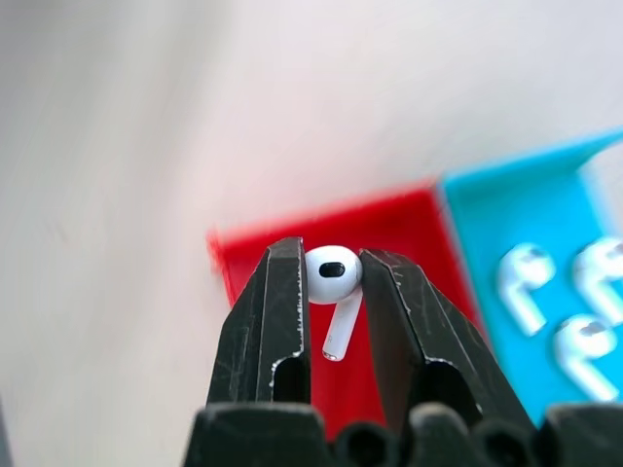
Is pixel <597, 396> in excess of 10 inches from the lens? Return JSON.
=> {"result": false}
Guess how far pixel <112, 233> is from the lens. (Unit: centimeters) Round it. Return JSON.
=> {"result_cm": 14}
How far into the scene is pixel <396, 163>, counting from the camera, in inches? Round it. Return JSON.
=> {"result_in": 6}
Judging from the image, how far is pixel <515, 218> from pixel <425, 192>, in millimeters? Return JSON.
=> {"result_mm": 34}
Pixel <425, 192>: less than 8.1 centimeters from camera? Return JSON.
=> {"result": false}
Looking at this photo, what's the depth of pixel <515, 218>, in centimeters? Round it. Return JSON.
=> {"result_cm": 14}
